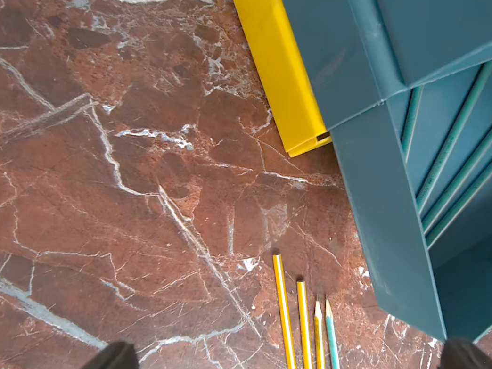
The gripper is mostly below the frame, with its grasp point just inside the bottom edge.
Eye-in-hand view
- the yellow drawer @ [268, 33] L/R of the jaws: Left.
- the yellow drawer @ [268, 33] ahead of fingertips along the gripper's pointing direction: 185 mm.
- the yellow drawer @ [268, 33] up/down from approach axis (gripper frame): 71 mm up.
